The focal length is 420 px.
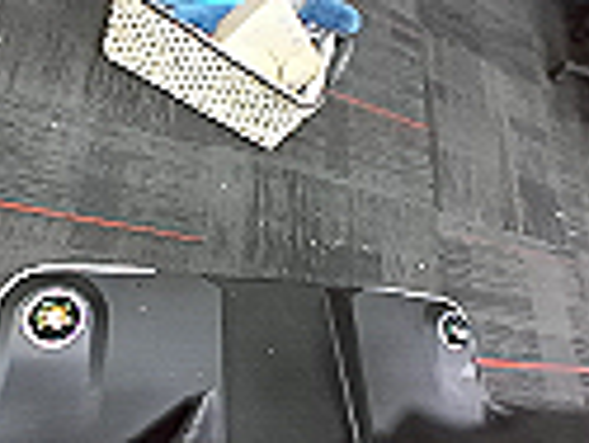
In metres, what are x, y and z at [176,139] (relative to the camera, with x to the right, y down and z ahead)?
(-0.230, -0.161, 0.815)

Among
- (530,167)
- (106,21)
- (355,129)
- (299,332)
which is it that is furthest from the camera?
(530,167)

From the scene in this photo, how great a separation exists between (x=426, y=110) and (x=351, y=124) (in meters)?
0.305

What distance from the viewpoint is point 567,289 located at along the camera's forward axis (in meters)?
1.369

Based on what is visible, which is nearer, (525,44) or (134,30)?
(134,30)

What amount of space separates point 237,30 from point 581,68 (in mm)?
1551

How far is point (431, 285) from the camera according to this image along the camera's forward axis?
3.482 feet

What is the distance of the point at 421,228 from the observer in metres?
1.105

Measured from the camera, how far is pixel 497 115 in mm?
1446

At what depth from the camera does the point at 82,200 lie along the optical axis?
68.9 cm

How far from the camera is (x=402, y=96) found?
3.997ft

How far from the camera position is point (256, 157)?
90.3 centimetres

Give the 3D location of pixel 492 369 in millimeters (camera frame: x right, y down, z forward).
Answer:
(500, 377, 1090)

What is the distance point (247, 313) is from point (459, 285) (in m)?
0.748

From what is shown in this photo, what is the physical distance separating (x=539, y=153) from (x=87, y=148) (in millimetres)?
1454

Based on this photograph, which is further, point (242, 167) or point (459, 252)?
point (459, 252)

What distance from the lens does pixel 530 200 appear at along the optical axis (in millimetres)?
1403

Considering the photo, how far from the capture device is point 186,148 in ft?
2.694

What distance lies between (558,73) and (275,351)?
67.82 inches

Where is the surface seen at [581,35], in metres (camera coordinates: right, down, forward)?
(1.246, -0.809, 1.932)

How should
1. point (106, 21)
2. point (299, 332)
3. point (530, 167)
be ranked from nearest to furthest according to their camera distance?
point (299, 332) → point (106, 21) → point (530, 167)

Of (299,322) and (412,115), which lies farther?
(412,115)

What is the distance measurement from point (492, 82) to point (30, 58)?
54.56 inches
